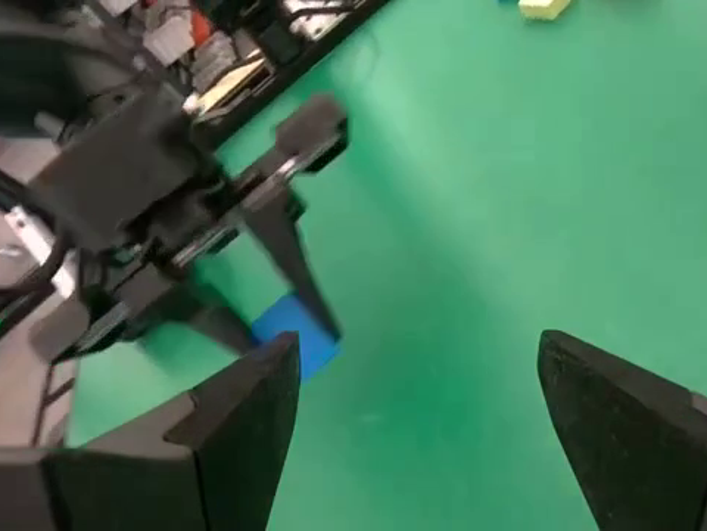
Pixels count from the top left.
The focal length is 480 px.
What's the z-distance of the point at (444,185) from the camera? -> Approximately 340 mm
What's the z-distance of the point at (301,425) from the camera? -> Approximately 304 mm
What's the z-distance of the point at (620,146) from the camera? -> Approximately 273 mm
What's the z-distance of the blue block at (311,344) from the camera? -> Approximately 243 mm
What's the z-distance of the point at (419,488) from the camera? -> Approximately 240 mm
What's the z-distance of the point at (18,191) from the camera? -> Approximately 555 mm
